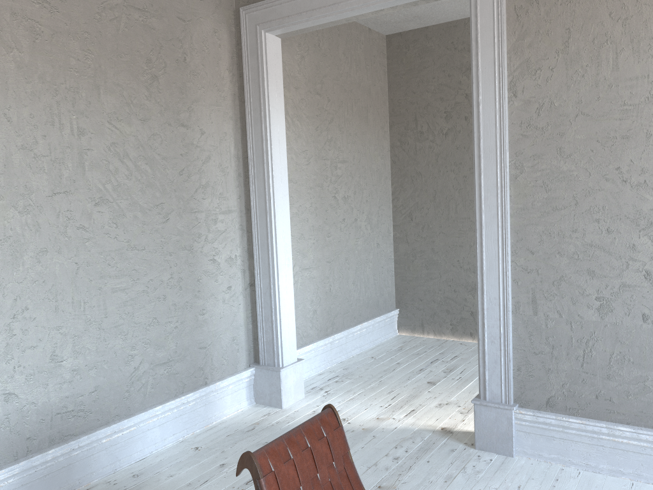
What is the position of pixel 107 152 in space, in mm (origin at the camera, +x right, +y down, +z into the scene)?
(-1429, -544, 3314)

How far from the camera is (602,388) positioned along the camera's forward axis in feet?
10.0

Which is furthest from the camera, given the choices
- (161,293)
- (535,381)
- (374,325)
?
(374,325)

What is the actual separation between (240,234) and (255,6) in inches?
65.0

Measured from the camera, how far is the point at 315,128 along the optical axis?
506 centimetres

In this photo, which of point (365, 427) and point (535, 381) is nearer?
point (535, 381)

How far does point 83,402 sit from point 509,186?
2.72 m

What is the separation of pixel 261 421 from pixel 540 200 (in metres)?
2.42

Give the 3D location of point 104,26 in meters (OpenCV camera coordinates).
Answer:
(-1.43, -1.27, 3.29)

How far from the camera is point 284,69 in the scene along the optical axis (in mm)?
4693

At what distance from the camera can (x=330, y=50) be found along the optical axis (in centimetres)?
525

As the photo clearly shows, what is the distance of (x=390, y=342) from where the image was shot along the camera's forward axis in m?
6.04

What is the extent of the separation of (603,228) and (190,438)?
289cm

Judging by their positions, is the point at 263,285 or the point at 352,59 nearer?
the point at 263,285

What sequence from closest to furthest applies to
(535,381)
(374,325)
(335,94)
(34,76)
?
(34,76), (535,381), (335,94), (374,325)

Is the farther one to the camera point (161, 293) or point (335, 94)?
point (335, 94)

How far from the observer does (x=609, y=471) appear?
3.06 meters

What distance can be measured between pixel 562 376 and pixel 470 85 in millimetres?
3444

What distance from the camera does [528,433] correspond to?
3282mm

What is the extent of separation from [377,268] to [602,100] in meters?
3.42

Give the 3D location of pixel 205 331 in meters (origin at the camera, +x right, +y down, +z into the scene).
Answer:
(-1.02, 0.61, 3.98)

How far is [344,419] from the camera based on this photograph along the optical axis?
3.99 metres

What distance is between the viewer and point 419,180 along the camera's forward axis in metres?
6.09
